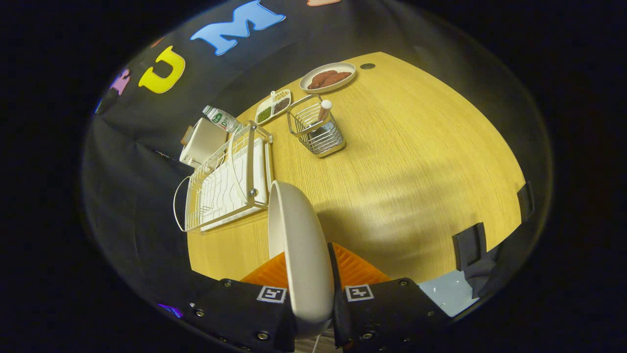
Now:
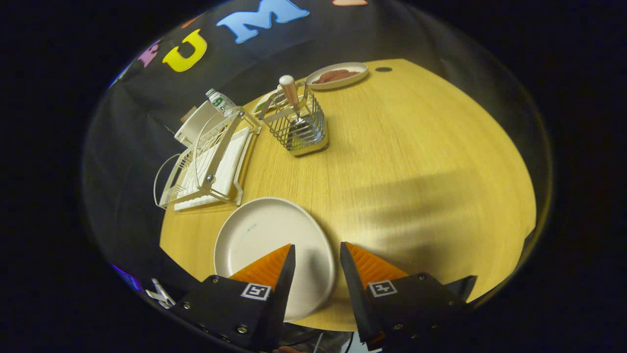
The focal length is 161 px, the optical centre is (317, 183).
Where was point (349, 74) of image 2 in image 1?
[340, 76]
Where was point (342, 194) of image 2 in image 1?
[370, 181]
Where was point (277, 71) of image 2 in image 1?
[265, 78]
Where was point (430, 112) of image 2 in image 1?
[418, 104]
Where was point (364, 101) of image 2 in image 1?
[361, 100]
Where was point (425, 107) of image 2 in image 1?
[413, 100]
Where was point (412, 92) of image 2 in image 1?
[399, 86]
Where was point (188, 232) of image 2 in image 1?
[226, 246]
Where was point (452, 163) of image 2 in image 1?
[443, 144]
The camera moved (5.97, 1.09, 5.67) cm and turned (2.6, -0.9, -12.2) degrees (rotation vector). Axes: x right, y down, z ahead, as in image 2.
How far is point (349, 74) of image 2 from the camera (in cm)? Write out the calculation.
In image 1: (340, 76)
Lens distortion: too large to triangulate
Depth by eye: about 35.8 cm
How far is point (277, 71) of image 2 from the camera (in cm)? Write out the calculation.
In image 1: (265, 78)
Lens distortion: too large to triangulate
Depth by eye: about 53.4 cm
